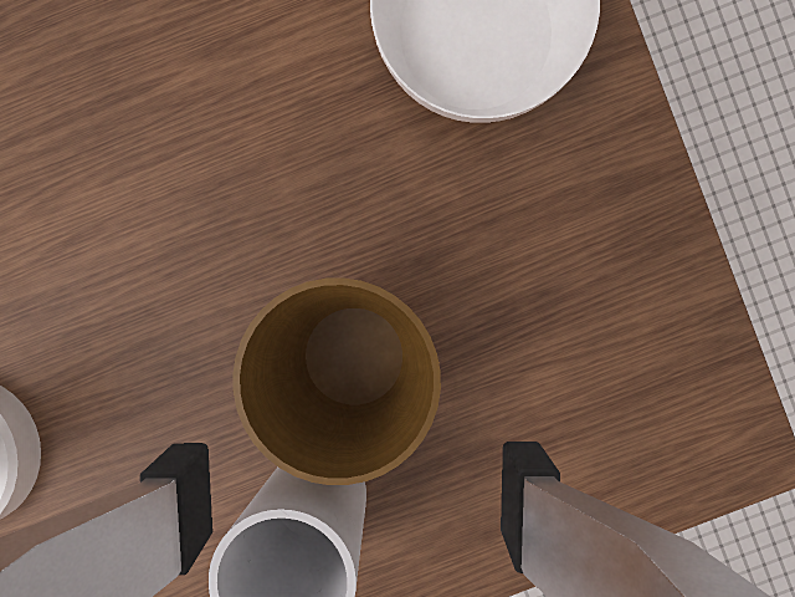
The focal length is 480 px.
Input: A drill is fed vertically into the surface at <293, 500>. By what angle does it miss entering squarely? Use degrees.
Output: Around 89°
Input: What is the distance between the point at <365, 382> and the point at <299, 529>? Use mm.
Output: Around 95 mm
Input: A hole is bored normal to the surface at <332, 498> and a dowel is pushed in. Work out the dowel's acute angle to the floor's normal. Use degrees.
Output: Around 89°
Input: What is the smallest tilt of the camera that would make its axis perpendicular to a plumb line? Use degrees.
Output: Around 88°
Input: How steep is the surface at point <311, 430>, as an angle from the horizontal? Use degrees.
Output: Around 80°
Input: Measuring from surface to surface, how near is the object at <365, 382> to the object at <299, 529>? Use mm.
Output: Around 10 mm
